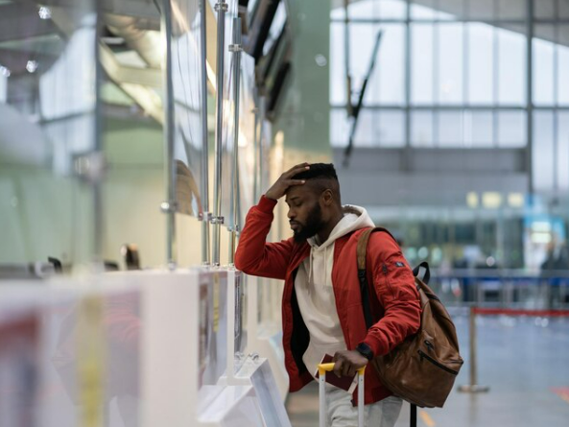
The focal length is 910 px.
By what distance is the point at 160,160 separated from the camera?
300 cm

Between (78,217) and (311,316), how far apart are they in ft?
6.01

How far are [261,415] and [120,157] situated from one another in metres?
1.47

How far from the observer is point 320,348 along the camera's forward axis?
396 cm

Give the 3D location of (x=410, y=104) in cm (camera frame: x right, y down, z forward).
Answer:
(439, -382, 3191)

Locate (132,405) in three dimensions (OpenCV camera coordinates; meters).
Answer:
(-0.45, 0.57, 2.72)

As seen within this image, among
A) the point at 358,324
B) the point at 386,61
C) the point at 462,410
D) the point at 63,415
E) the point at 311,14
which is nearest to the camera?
the point at 63,415

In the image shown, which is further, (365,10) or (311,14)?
(365,10)

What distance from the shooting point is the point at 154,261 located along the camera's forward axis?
121 inches

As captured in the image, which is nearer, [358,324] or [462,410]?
[358,324]

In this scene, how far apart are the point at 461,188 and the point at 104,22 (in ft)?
94.2

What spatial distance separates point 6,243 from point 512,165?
3073cm

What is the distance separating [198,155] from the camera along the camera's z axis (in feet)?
12.0

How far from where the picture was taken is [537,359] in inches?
569

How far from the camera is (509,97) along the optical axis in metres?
32.2

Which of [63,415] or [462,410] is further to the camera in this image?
[462,410]

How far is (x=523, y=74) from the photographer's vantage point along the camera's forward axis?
32.1m

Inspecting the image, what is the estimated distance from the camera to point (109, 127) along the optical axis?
2.64m

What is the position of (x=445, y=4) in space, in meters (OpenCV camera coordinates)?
(5.72, -7.42, 32.41)

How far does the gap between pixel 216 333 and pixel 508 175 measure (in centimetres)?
2893

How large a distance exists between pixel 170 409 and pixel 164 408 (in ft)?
0.06

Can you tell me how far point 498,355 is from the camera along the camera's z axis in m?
15.1

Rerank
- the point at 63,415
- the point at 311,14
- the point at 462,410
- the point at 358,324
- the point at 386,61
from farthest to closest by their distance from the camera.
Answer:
the point at 386,61 → the point at 311,14 → the point at 462,410 → the point at 358,324 → the point at 63,415
